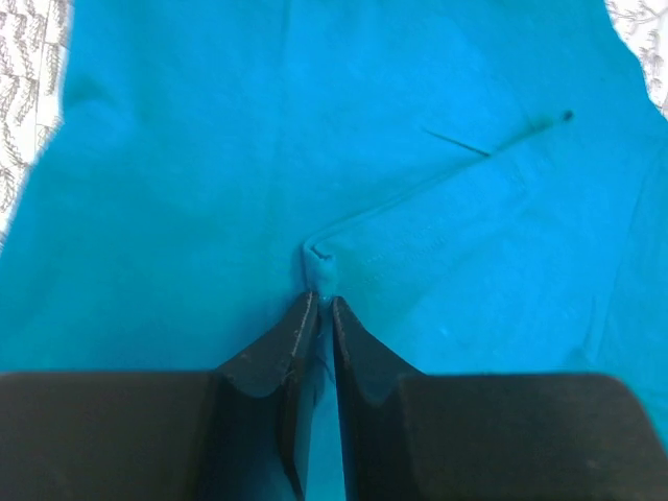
how far forward along the approach axis is the teal cloth at x=444, y=164 relative to the finger tips
Measure in inches.
2.5

hmm, the teal cloth at x=444, y=164... left of my hand or right?
right

